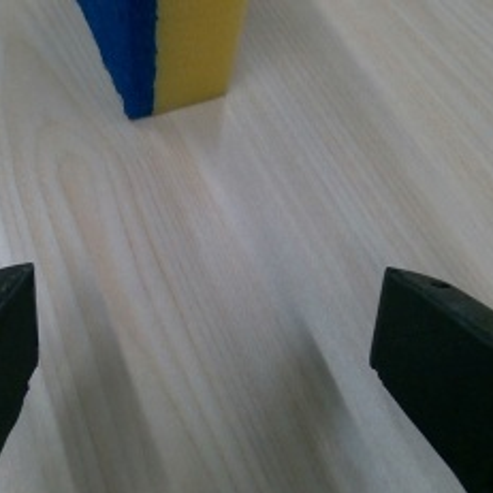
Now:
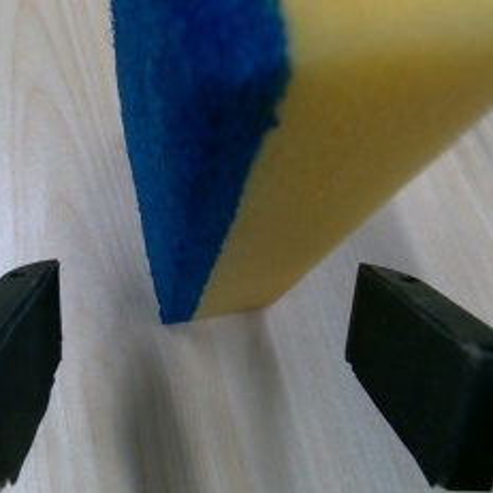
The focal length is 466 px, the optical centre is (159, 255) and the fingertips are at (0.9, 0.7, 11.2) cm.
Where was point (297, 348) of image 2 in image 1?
[266, 142]
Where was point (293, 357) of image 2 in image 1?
[265, 150]
